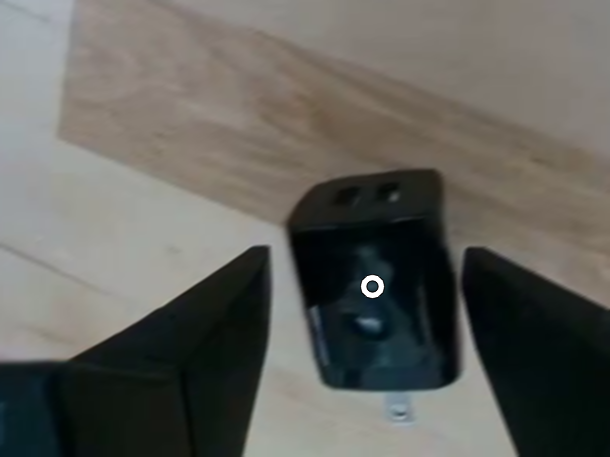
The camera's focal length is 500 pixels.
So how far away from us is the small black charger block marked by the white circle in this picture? about 9.3 centimeters
